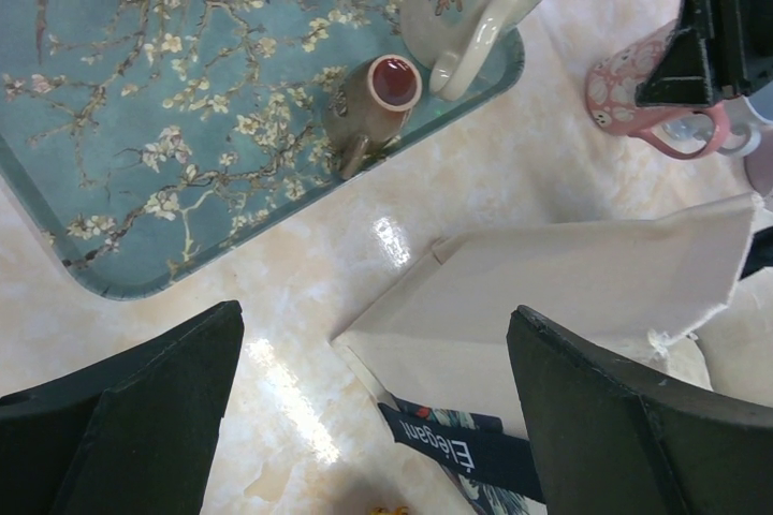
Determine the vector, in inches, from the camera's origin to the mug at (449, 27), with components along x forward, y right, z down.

(14.8, 2.5, -7.4)

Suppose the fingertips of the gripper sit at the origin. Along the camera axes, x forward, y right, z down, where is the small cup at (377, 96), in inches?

(7.0, 0.2, -5.2)

